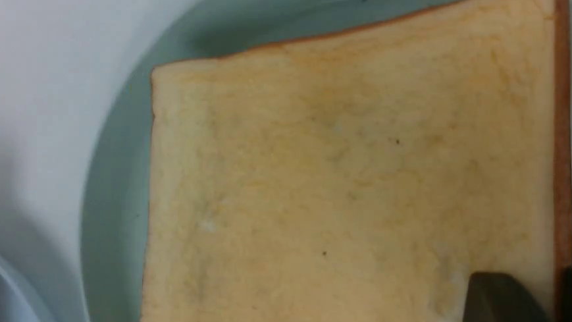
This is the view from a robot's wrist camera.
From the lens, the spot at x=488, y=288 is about 10 cm away.
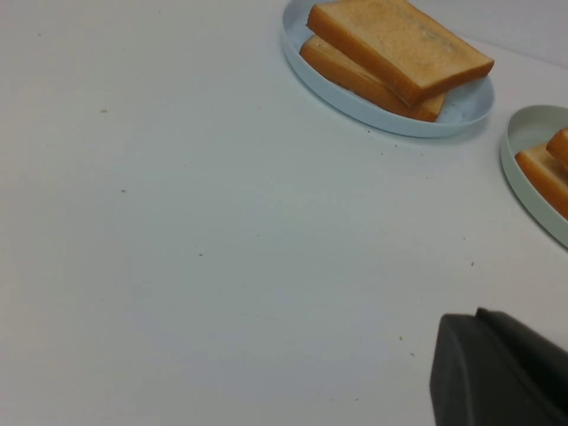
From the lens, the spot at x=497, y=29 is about 57 cm away.
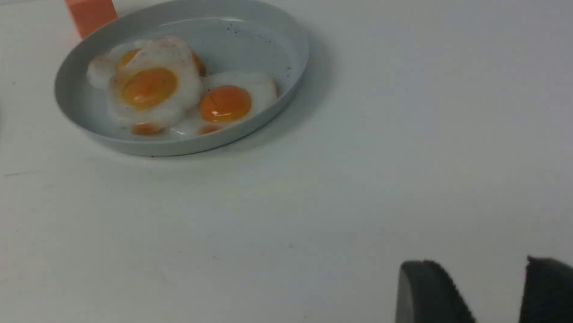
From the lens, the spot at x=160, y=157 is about 35 cm away.
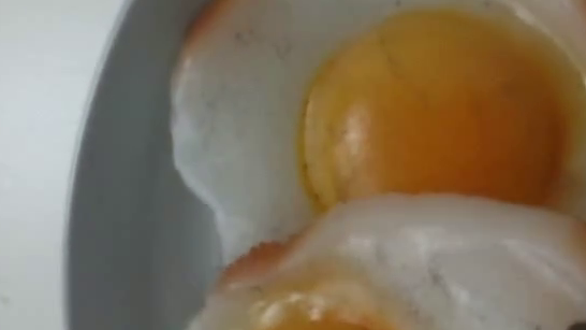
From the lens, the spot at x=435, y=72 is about 13 cm away.
